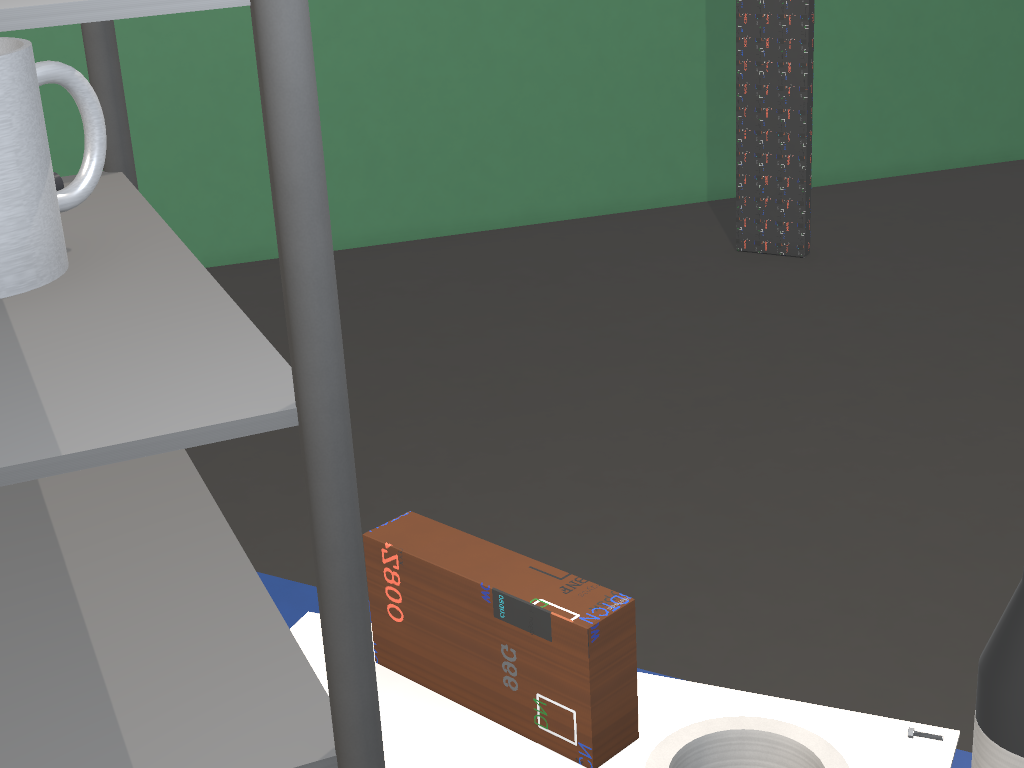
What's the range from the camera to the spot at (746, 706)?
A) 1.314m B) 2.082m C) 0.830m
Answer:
C
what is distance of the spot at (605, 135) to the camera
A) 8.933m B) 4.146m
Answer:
B
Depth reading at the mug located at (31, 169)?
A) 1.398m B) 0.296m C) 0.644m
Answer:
C
